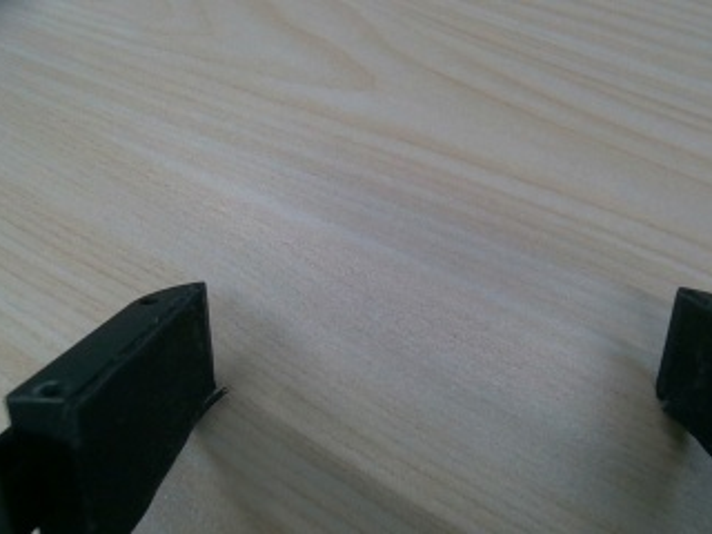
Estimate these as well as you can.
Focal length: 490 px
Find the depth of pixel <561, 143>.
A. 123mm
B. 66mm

A

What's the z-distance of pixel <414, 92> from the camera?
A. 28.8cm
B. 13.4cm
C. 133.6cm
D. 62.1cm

B

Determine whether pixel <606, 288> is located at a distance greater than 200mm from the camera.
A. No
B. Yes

A

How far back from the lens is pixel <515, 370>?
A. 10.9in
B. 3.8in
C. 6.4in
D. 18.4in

B

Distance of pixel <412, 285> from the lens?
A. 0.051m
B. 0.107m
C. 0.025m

B

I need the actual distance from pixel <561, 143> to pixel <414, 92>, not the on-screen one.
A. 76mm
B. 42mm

B

